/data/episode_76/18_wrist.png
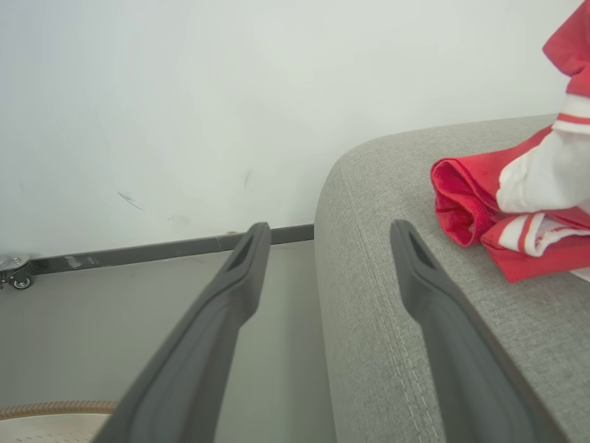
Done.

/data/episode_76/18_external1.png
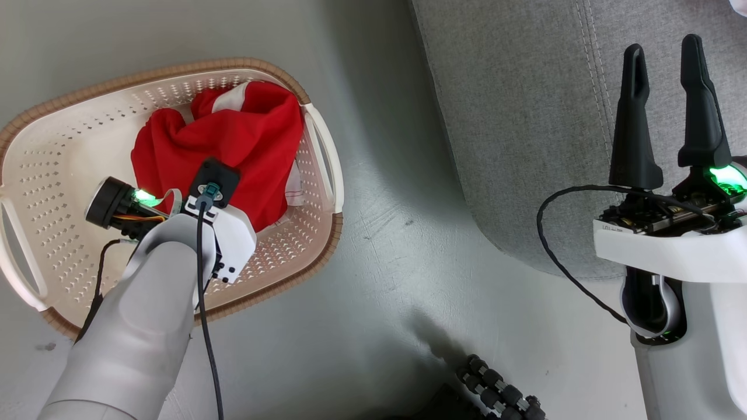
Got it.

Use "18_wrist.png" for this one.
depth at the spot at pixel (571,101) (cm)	13.0
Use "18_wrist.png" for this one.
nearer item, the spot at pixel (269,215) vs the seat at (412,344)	seat at (412,344)
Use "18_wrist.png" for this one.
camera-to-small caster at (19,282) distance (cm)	75.2
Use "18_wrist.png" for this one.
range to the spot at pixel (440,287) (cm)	8.0
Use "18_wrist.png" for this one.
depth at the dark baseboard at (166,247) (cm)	77.0
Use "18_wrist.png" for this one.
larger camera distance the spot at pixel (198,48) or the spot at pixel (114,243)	spot at pixel (114,243)
